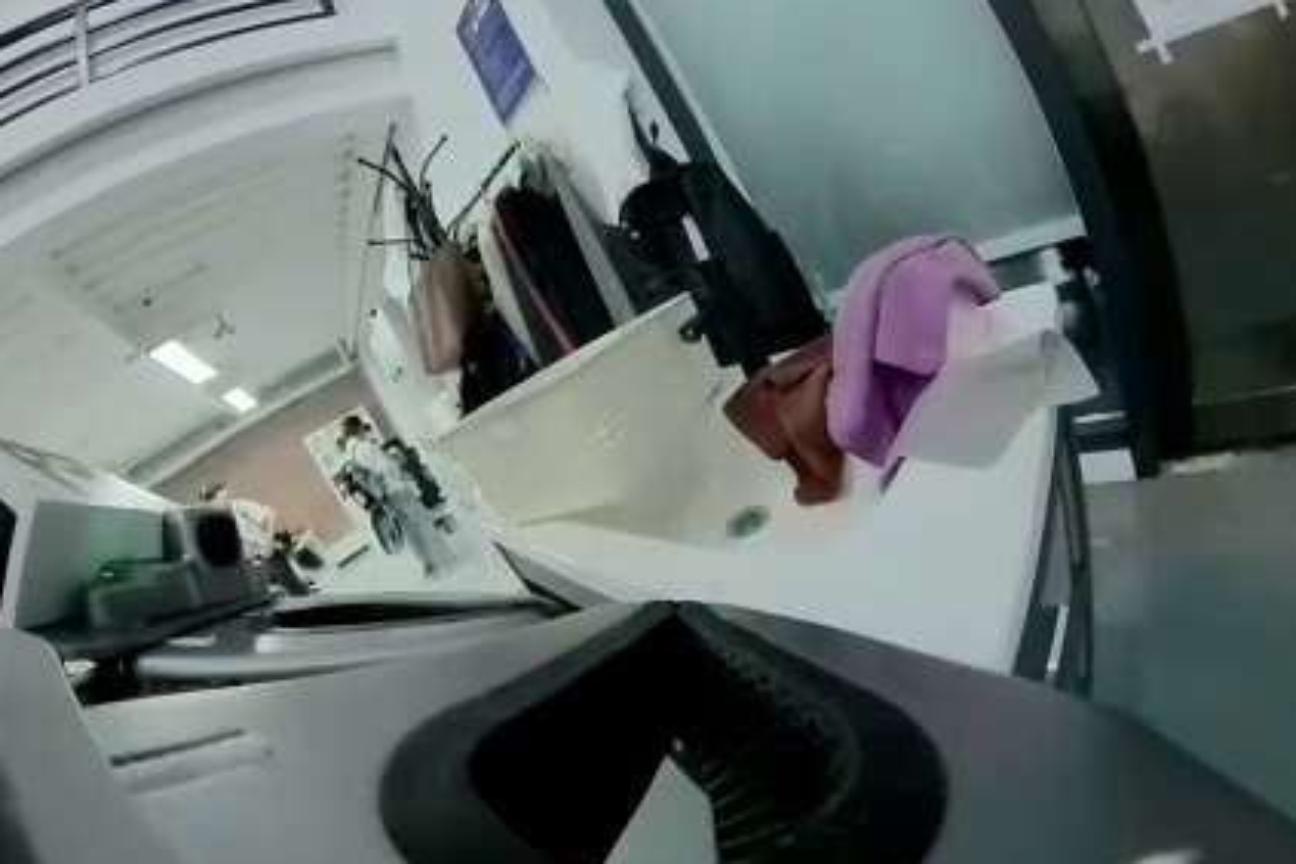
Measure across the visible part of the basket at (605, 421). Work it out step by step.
Physical size ~ 14.7 cm
Opposite edges: (558, 362), (633, 492)
Size in the image = sqrt((633 - 558)**2 + (492 - 362)**2) = 150 px
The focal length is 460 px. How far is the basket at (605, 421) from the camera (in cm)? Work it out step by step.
Distance = focal length * physical size / size in the image = 460 * 14.7 / 150 = 45.1 cm
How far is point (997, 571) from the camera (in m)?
0.171
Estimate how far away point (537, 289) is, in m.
1.153
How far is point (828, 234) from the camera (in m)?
1.325
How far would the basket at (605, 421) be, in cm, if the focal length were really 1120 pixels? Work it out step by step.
Distance = focal length * physical size / size in the image = 1120 * 14.7 / 150 = 109.8 cm
